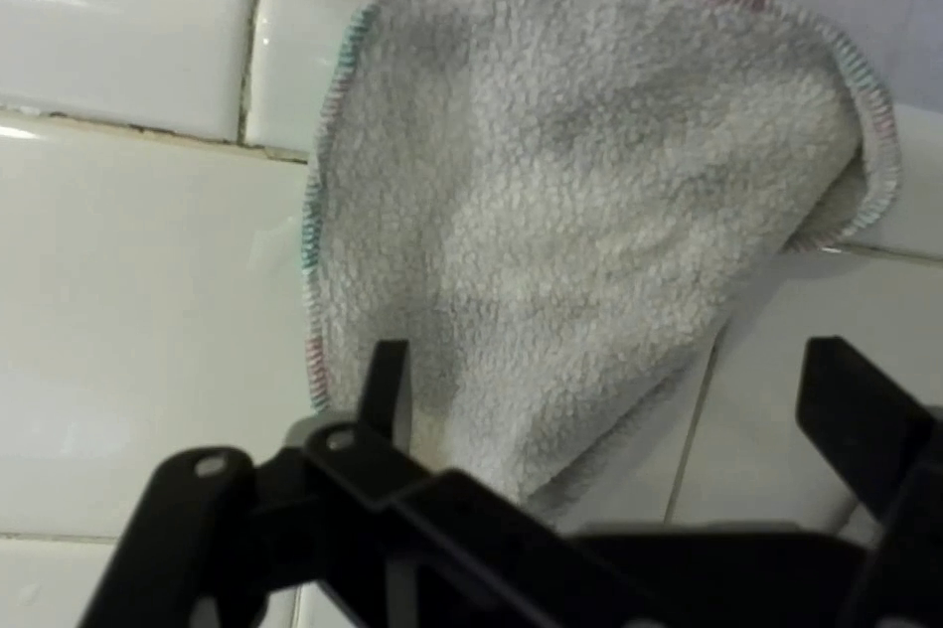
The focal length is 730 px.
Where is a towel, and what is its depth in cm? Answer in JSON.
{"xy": [587, 180], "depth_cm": 17.9}
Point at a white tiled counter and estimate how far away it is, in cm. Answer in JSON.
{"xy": [72, 331], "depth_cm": 18.2}
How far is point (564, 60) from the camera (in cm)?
17.0
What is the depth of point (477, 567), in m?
0.081
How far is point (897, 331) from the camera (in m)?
0.227
